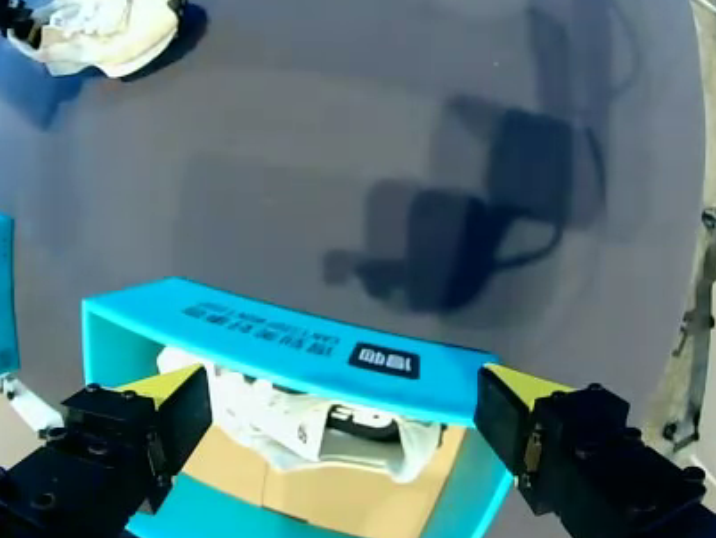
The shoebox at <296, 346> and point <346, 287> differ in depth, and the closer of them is the shoebox at <296, 346>.
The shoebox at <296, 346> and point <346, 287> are 9.4 cm apart.
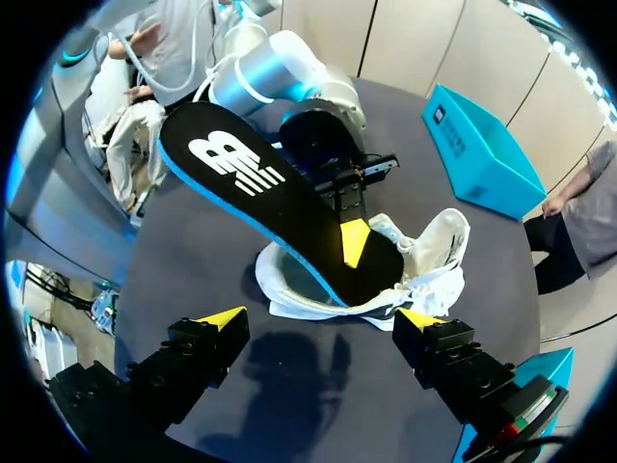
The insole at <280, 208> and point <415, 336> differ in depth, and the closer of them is point <415, 336>.
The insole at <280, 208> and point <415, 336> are 9.5 cm apart.
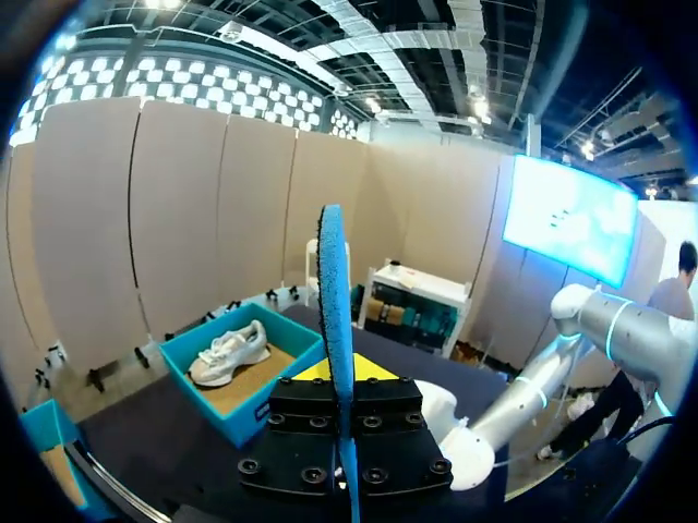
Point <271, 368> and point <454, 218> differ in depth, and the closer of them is point <271, 368>.
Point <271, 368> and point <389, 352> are 43.2 cm apart.
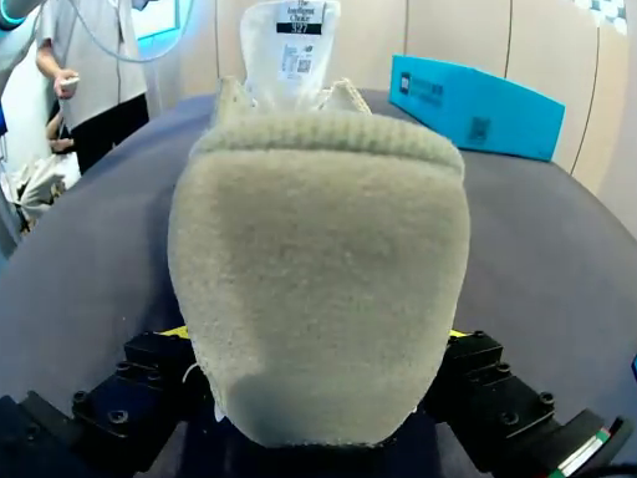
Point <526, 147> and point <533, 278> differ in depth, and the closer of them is point <533, 278>.
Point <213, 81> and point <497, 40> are 211.9 cm apart.
